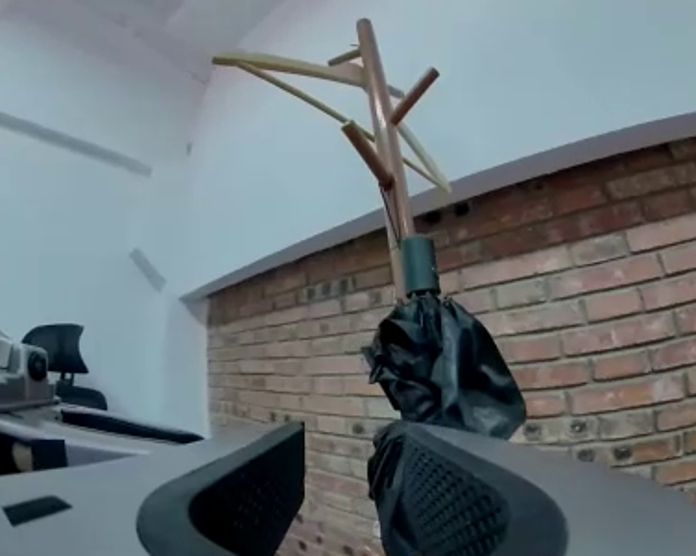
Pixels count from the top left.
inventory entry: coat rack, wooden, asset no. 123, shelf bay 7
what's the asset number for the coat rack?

asset no. 123

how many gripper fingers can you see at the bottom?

two

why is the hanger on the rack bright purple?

it's not purple, it's pale yellow

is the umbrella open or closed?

the umbrella is closed, with its fabric hanging loosely bunched.

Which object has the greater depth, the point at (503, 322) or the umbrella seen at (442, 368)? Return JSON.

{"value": "point at (503, 322)"}

